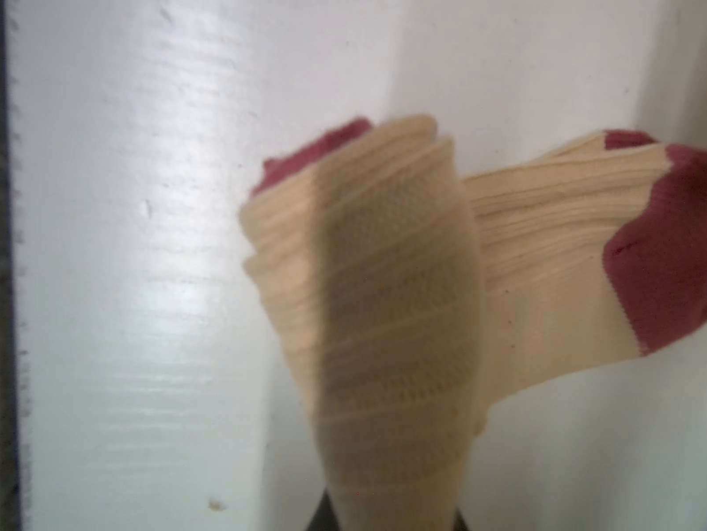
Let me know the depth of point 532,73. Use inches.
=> 3.5
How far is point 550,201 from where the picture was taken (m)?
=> 0.094
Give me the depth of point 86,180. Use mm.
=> 80
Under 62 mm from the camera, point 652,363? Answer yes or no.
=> no
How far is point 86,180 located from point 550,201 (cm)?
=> 13.3
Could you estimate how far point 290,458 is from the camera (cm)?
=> 10.4
